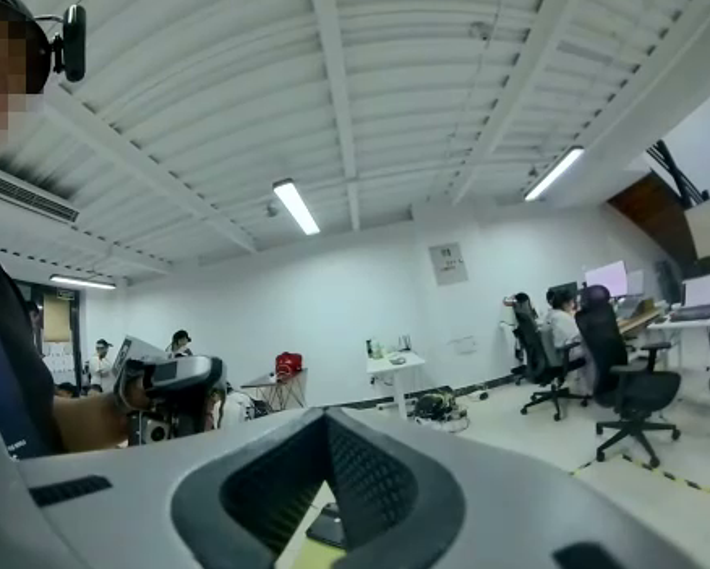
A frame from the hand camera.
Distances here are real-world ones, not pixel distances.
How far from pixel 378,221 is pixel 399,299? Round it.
Roughly 4 feet.

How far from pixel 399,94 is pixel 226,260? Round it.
Roughly 12 feet.

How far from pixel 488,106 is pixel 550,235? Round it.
Roughly 9 feet.

